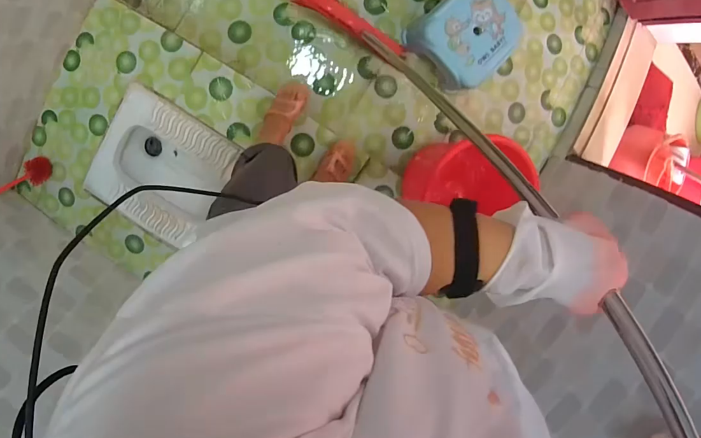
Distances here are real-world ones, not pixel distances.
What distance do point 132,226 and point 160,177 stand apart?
0.672 ft

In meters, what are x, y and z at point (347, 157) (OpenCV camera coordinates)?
(-0.008, -0.188, 1.198)

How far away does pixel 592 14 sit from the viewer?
1158 millimetres

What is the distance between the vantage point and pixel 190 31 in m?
1.016

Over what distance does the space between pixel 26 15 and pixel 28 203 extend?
74.2 cm

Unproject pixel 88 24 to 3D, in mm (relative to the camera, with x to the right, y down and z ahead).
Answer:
(-835, -610, 930)

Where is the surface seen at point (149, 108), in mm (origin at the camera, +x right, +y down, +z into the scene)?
(-632, -341, 1076)

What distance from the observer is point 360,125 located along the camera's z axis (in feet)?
3.910

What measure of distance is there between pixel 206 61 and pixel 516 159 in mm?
942

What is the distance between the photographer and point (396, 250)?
26.4 centimetres

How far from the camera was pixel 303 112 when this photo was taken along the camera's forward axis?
1.121 meters

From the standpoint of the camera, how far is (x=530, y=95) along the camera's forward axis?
1.233m

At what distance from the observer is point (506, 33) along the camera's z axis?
982mm

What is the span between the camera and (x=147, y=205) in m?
1.199

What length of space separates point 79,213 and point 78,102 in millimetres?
405

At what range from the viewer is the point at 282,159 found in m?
0.745

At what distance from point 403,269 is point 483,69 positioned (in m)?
0.941
